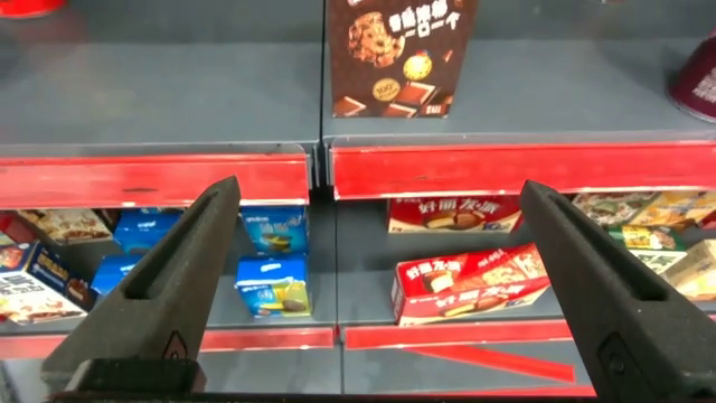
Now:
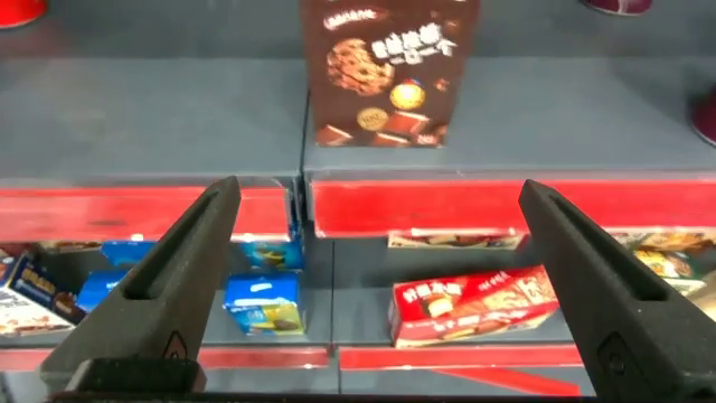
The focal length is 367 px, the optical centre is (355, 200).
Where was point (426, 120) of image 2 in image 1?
[435, 89]
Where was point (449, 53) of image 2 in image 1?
[455, 26]
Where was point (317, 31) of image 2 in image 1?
[340, 6]
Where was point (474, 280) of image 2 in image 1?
[474, 257]
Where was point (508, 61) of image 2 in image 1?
[504, 43]
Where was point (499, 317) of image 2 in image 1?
[497, 292]
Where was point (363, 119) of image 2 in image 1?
[377, 90]
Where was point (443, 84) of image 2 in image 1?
[450, 56]
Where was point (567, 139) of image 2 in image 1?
[560, 109]
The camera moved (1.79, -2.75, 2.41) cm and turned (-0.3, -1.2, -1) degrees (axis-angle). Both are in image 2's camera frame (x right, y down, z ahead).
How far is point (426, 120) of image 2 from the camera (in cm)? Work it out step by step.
Same point in image 1: (435, 89)
Lens distortion: small
Corrected for the turn = (435, 89) rotated by (0.3, 1.2, 1) degrees = (445, 88)
Disparity in y = 88 - 120 = -32 px
Pixels from centre = 88 - 200 = -112 px
Depth = (focal length * move down - pixels from centre * move ahead) / disparity = (367 * (-2.75) - (-112) * 2.41) / (-32) = (-1009.25 - (-269.92)) / (-32) = -739.33 / (-32) = 23.1 cm
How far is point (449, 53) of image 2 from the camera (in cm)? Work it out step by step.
Same point in image 1: (455, 26)
Lens distortion: small
Corrected for the turn = (455, 26) rotated by (0.3, 1.2, 1) degrees = (467, 24)
Disparity in y = 24 - 53 = -29 px
Pixels from centre = 24 - 200 = -176 px
Depth = (focal length * move down - pixels from centre * move ahead) / disparity = (367 * (-2.75) - (-176) * 2.41) / (-29) = (-1009.25 - (-424.16)) / (-29) = -585.09 / (-29) = 20.2 cm
